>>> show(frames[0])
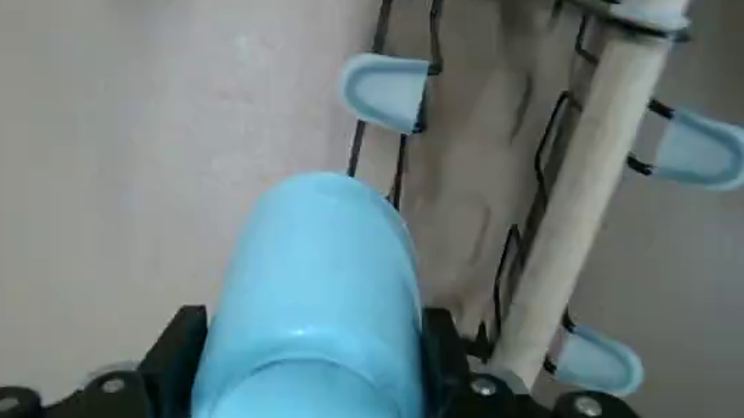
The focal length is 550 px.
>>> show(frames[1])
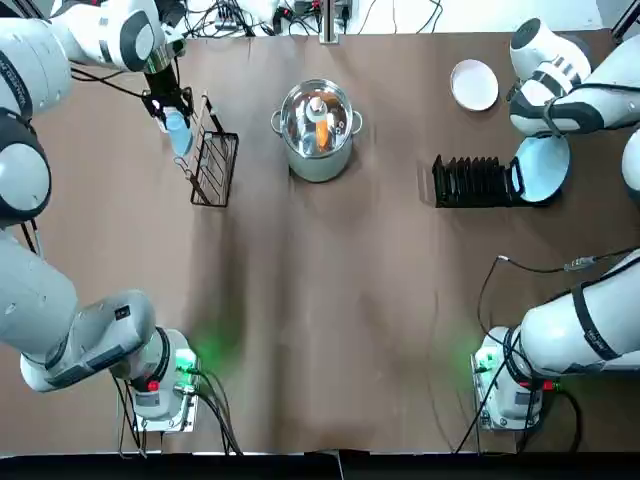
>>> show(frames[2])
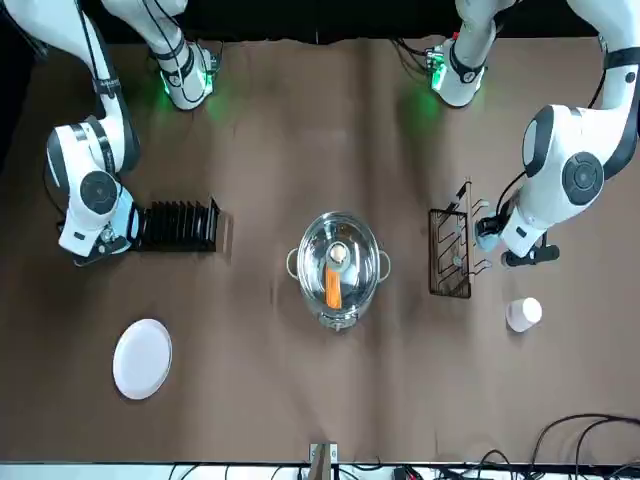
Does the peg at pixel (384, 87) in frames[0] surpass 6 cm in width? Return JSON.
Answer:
{"result": false}
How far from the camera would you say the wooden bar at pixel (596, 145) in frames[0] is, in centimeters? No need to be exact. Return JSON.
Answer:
{"result_cm": 13}
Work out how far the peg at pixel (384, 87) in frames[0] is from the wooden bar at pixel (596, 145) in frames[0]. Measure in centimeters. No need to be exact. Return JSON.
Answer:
{"result_cm": 6}
